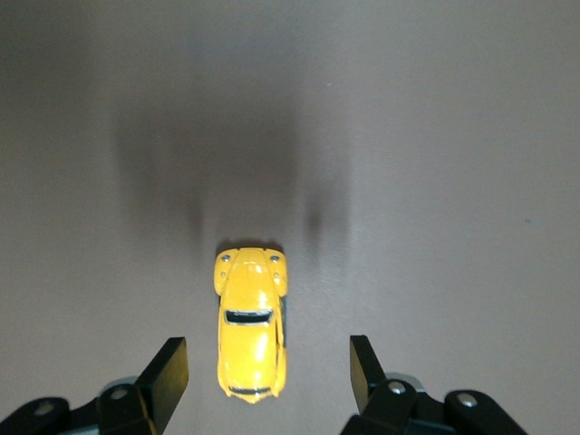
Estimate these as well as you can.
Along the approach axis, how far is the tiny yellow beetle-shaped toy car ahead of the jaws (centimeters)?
3.2 centimeters.
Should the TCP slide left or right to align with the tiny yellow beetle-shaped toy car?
Left.
